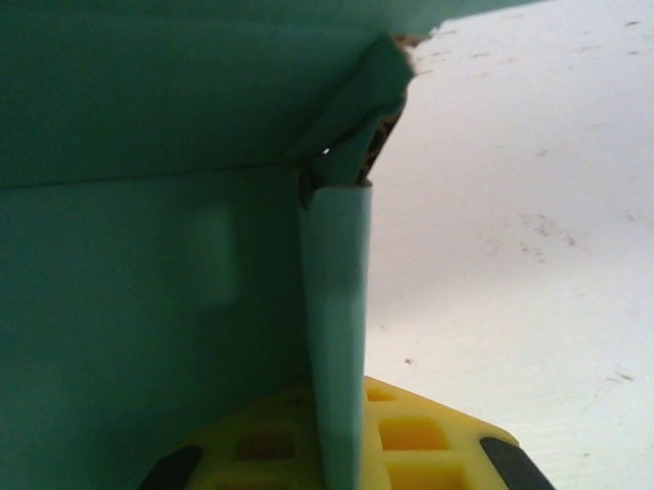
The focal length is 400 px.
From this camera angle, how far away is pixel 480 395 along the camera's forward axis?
186mm

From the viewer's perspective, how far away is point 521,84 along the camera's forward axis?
0.233m

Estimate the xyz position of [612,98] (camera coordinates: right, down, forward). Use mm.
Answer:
(163, -84, 227)

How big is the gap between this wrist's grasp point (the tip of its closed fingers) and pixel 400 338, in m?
0.108

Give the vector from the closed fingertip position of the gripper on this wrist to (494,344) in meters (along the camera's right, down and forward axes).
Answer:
(0.079, 0.013, 0.099)

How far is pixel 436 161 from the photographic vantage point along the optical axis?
22.1 centimetres

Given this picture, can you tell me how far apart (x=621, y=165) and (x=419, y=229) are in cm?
11.7

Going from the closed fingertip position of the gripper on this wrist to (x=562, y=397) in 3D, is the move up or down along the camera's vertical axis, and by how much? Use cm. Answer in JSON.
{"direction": "down", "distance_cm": 3.6}

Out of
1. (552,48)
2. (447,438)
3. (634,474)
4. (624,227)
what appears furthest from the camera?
(552,48)

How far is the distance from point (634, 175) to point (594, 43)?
8.8 centimetres

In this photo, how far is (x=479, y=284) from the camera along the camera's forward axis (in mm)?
201

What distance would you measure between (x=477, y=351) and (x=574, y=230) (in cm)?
8.3

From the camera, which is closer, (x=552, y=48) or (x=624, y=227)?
(x=624, y=227)

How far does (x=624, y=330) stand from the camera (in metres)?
0.191

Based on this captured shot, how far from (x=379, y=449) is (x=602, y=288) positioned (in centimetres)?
18.7

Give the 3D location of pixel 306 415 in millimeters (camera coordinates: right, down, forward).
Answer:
(-4, 32, 73)

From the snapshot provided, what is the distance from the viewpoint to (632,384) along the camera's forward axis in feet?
0.604

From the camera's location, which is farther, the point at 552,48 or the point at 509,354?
the point at 552,48

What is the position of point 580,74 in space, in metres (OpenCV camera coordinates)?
(0.148, -0.100, 0.233)

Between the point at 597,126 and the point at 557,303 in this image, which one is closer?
the point at 557,303

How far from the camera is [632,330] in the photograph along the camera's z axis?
0.626 ft

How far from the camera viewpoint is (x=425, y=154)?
22.3cm

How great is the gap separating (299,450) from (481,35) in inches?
10.28

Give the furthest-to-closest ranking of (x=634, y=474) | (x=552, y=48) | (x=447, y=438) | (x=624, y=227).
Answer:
(x=552, y=48)
(x=624, y=227)
(x=634, y=474)
(x=447, y=438)

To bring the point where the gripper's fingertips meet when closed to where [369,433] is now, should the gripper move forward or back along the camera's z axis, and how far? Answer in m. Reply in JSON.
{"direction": "back", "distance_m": 0.028}

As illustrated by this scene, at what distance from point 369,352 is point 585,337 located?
10.4 cm

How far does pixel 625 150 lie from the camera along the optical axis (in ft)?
0.713
